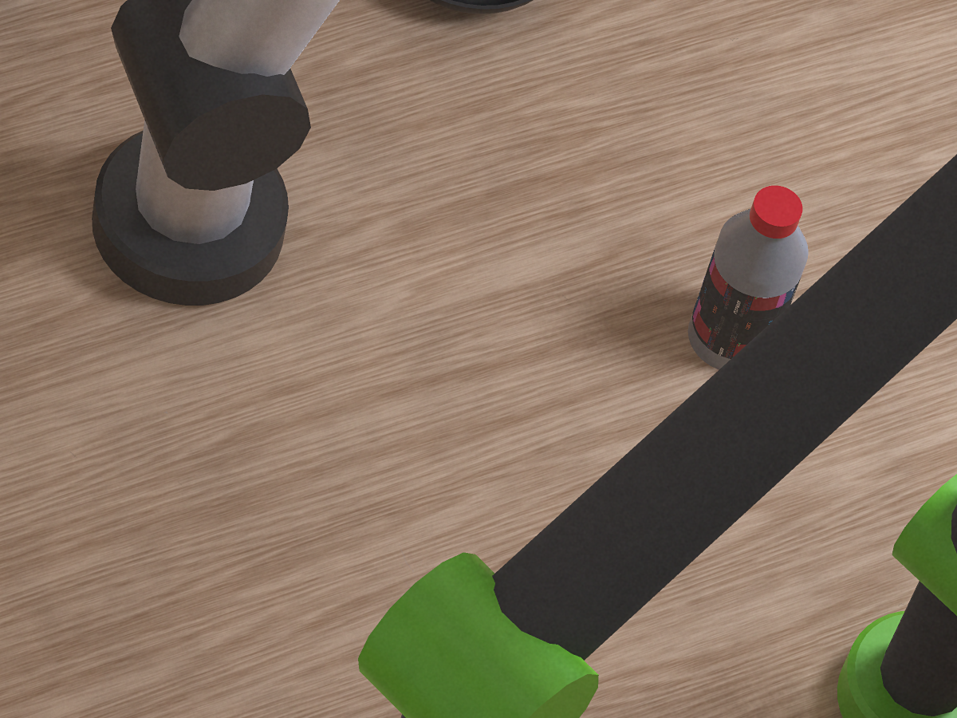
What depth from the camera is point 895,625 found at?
2.429 metres

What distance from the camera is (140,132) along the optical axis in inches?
100.28

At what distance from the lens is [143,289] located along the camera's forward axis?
2.512m

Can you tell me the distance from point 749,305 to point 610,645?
0.228 m

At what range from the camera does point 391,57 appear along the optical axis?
104.24 inches

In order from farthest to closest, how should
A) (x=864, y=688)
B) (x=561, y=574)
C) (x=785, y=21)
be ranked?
(x=785, y=21)
(x=864, y=688)
(x=561, y=574)

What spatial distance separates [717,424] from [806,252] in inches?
29.53

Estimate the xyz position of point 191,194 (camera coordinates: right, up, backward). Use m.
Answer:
(-0.174, 0.099, -2.461)

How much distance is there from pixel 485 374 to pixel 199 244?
0.194 metres

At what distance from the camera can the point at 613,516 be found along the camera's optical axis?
1737mm

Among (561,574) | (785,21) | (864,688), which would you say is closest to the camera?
(561,574)

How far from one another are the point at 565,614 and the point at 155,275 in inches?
32.16

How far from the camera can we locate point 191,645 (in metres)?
2.392

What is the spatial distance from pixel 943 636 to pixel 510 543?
0.285 m

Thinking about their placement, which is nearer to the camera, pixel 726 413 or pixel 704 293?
pixel 726 413

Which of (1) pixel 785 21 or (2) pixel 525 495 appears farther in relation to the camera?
(1) pixel 785 21

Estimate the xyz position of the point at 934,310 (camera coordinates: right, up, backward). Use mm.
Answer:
(197, 21, -1766)

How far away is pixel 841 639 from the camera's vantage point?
8.067ft

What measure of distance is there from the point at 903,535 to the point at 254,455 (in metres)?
0.420

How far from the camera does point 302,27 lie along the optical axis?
2.346 meters

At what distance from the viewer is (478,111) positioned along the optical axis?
2634 mm

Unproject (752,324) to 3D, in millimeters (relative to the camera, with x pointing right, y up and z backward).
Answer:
(168, 21, -2506)
